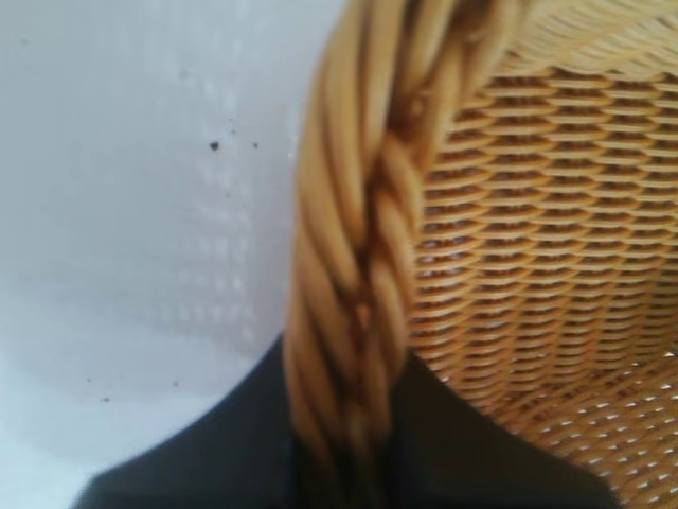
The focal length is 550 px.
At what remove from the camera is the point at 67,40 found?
0.416 ft

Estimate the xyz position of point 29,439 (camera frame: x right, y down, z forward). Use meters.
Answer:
(-0.094, 0.059, 0.164)

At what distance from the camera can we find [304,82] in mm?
150

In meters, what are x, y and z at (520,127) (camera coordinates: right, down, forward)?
(0.052, -0.033, 0.163)

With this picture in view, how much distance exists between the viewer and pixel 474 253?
175mm

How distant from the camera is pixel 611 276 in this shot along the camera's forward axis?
7.79 inches

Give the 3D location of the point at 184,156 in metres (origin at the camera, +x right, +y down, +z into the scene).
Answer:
(-0.043, -0.022, 0.147)

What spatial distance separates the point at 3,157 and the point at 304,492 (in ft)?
0.348

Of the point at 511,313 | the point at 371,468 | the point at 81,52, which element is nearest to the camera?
the point at 371,468

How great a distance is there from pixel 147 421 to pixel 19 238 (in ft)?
0.234

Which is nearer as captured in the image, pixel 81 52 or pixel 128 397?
pixel 81 52

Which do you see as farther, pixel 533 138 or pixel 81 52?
pixel 533 138

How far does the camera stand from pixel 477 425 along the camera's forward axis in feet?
0.245

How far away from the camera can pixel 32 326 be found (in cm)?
15.0

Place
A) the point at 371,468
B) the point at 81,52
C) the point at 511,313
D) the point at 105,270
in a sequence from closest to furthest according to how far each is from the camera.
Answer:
the point at 371,468 → the point at 81,52 → the point at 105,270 → the point at 511,313

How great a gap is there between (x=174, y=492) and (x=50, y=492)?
0.152m

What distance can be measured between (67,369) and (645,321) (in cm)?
20.4

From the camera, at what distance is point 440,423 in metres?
0.075

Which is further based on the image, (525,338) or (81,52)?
(525,338)

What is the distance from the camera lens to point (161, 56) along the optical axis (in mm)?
135

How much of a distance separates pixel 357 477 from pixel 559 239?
126 millimetres

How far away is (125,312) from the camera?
0.158 meters

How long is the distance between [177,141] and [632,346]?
0.187 meters
